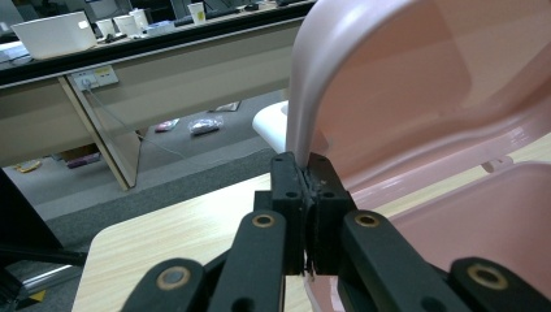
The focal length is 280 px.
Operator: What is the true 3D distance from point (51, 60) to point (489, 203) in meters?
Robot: 1.07 m
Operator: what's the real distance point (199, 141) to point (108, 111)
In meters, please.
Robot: 0.64 m
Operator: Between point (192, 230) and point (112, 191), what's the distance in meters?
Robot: 1.40 m
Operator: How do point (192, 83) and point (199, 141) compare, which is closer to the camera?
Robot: point (192, 83)
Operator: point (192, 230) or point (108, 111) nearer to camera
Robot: point (192, 230)
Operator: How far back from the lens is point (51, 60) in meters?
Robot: 0.82 m
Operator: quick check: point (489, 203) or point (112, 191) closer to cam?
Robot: point (489, 203)
